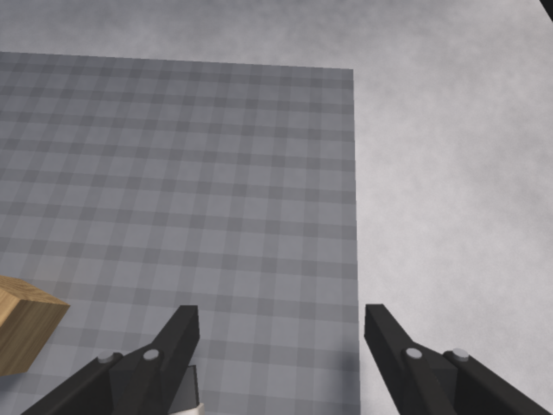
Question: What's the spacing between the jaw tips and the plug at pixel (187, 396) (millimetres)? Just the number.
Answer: 57

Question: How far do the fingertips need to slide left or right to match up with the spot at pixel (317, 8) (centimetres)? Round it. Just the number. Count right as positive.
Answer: +3

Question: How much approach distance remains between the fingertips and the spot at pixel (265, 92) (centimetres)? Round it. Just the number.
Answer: 11

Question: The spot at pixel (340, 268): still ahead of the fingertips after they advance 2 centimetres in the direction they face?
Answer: Yes

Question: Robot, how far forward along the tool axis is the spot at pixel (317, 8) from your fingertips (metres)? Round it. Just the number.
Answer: 0.16

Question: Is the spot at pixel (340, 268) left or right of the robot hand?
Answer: right

